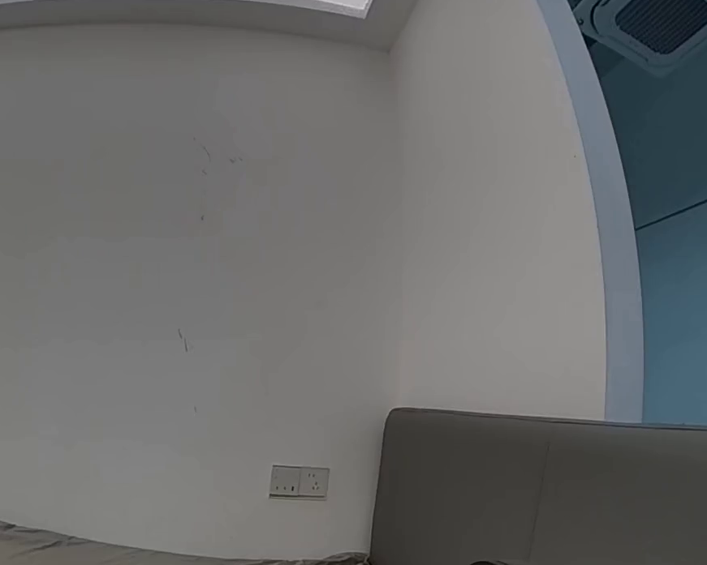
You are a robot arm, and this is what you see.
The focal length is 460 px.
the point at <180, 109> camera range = 1.4m
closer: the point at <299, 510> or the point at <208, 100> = the point at <299, 510>
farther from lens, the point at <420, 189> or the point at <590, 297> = the point at <420, 189>
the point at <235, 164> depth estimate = 1.5m
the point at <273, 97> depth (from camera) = 1.6m
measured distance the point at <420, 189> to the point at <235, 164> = 0.6m
